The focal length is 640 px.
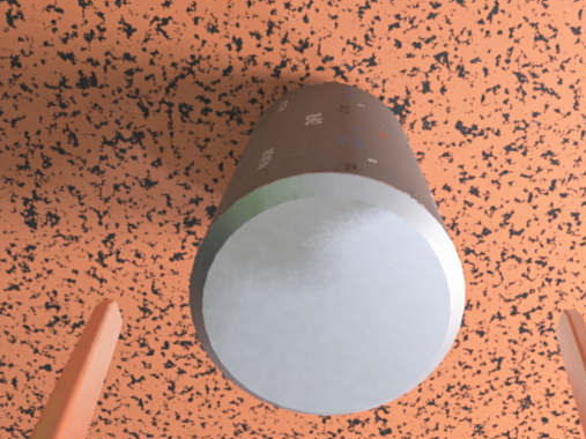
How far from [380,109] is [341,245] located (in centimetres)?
9.8

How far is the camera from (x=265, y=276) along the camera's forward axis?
14.6 cm

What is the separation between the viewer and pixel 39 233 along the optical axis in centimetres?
28.1

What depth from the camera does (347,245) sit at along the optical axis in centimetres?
14.2

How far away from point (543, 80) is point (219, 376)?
0.20 metres

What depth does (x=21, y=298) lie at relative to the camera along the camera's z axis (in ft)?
0.96

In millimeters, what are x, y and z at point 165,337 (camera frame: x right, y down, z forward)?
(-58, 54, 298)

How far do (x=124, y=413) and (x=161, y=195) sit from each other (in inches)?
4.55

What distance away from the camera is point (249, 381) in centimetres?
15.7

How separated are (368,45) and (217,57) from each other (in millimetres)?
58

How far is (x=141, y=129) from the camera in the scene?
0.857ft

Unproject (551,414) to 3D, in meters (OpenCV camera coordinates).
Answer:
(0.127, 0.096, 0.303)

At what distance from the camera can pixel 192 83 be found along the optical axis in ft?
0.83

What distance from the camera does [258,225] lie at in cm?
14.1
